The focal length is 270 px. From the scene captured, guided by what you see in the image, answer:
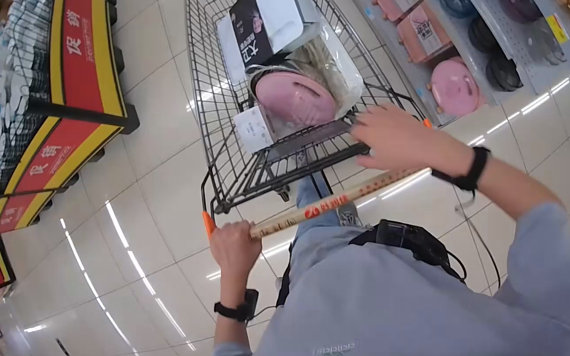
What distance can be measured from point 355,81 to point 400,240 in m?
0.479

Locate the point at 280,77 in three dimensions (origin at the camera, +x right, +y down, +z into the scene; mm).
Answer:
(-22, -325, 838)

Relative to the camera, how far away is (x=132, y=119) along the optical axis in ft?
5.186

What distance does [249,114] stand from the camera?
3.022ft

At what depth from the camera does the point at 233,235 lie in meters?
0.489

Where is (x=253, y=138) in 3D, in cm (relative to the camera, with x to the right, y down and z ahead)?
(-11.1, -13.6, 92.7)

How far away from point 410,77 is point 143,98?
170.3 centimetres

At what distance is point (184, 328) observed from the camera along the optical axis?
951.7cm

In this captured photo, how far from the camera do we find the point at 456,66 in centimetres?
100.5

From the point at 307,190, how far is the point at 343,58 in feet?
1.714

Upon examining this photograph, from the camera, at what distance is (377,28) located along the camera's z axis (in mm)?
1294

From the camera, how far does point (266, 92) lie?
0.927 m

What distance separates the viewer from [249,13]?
2.628 feet

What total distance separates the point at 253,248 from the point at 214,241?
0.252 feet

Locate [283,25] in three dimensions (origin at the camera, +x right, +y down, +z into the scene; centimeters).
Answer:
(-2.1, -44.2, 70.5)

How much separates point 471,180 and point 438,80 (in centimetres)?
112.1

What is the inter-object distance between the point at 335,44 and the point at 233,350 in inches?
32.19

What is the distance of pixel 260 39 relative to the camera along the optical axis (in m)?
0.809
